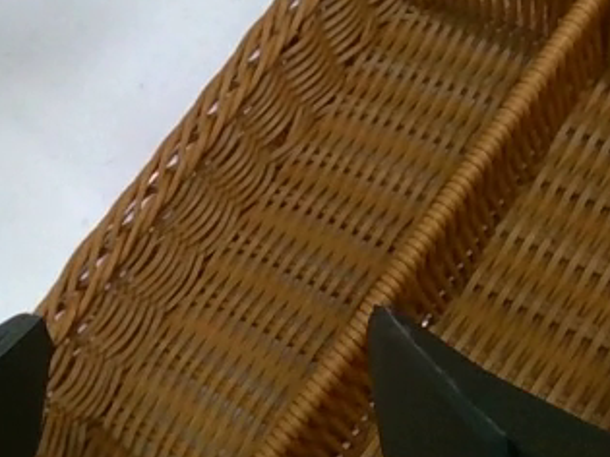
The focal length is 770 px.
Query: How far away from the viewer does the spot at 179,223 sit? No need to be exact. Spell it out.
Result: Twelve inches.
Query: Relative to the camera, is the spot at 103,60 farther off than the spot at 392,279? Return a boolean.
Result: True
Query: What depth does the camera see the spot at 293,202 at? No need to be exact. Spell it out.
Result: Thirteen inches.
